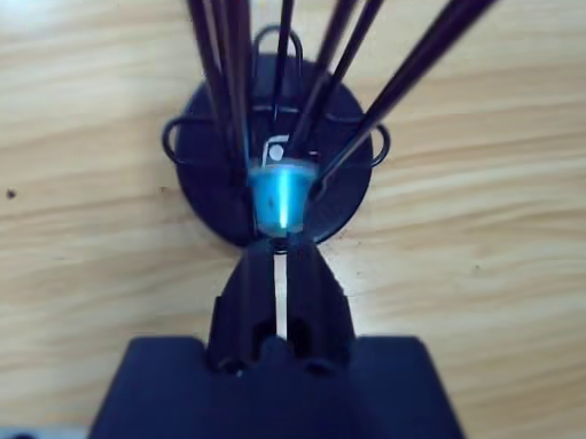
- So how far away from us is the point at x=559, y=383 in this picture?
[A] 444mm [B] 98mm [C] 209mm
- [C] 209mm
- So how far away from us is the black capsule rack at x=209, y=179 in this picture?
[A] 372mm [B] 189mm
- [B] 189mm
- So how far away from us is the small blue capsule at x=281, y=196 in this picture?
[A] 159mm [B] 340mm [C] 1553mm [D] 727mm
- [A] 159mm
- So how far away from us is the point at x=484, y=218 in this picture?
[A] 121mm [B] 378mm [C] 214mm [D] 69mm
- [C] 214mm
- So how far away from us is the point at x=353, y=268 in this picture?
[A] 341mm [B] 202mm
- [B] 202mm
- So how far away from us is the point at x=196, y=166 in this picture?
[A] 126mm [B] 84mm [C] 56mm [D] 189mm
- [D] 189mm
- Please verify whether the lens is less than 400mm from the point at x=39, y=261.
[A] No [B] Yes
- [B] Yes
